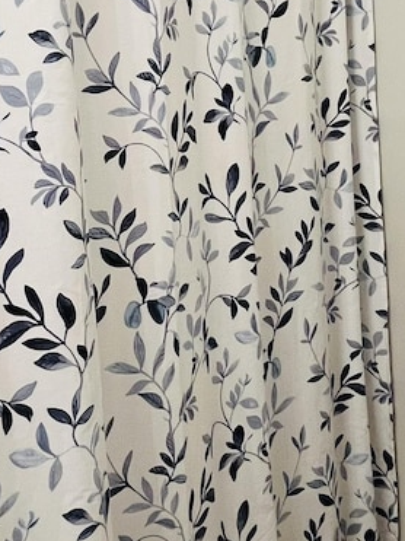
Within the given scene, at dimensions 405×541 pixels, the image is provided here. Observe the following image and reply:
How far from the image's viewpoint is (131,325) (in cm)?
121

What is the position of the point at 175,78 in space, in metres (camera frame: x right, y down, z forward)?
(-0.04, -0.33, 1.27)

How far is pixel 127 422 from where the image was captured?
1.25 meters

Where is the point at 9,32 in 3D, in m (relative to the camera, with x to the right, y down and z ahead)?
(-0.25, -0.31, 0.93)

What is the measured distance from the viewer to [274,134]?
1521mm

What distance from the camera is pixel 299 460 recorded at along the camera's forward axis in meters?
1.68

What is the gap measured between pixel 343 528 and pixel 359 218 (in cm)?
70

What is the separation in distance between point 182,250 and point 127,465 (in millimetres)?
350

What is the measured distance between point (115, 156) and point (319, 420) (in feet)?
2.64

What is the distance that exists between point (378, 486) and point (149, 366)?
93 centimetres

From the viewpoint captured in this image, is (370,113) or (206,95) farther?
(370,113)

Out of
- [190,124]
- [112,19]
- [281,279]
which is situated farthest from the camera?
[281,279]

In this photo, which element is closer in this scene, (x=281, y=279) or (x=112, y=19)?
(x=112, y=19)

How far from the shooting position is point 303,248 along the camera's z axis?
160 cm

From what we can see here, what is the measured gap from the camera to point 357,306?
1781mm

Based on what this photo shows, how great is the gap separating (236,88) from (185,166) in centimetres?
18

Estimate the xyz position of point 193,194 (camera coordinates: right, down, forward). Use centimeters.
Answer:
(-2, -13, 133)

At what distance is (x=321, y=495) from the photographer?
171 cm

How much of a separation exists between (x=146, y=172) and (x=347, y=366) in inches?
32.2

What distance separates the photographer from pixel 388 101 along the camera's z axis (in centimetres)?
180

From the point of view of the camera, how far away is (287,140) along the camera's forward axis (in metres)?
1.54

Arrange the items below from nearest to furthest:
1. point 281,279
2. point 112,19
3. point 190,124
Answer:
point 112,19, point 190,124, point 281,279
